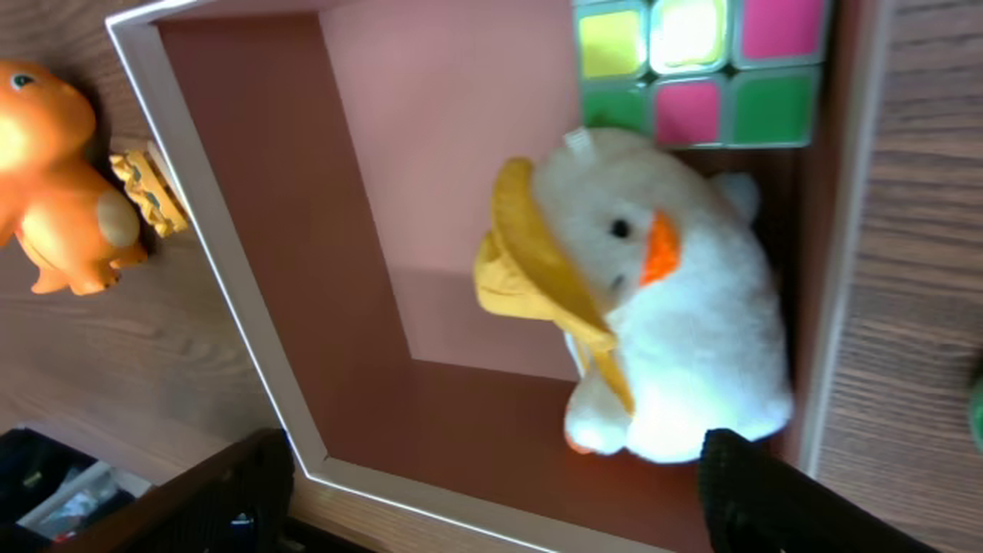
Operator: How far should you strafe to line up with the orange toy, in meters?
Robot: 0.255 left
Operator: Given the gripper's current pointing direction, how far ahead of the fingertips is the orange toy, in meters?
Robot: 0.213
